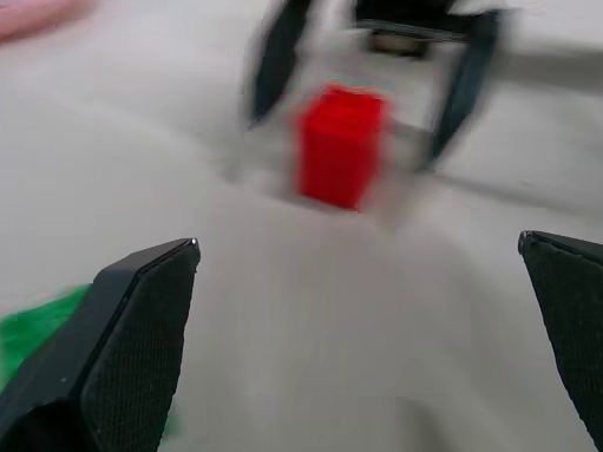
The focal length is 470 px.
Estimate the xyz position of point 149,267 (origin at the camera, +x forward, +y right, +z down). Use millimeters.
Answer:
(81, -26, 7)

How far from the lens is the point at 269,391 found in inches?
5.34

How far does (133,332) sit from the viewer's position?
69mm

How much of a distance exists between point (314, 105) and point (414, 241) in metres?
0.068

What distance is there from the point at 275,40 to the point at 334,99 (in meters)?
0.043

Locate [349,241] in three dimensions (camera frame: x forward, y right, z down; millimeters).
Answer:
(189, 20, 6)

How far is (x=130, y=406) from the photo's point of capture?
6.8 centimetres

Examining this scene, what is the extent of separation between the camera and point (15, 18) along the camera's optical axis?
312 mm

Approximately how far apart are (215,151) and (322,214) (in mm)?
68

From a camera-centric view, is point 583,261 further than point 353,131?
No

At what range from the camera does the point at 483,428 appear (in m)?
0.126

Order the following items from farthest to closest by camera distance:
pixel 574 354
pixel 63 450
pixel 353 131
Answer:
1. pixel 353 131
2. pixel 574 354
3. pixel 63 450

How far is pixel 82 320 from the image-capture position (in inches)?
2.63

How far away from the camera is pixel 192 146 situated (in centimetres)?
23.5

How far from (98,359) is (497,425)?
0.360 feet

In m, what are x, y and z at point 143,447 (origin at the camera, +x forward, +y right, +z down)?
(0.071, -0.024, 0.034)

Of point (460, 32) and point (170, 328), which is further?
point (460, 32)

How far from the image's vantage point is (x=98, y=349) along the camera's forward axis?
0.062m

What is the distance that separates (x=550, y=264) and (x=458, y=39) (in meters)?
0.144

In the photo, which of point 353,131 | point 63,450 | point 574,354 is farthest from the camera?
point 353,131

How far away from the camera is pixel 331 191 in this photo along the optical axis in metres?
0.195

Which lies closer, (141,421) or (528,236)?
(141,421)
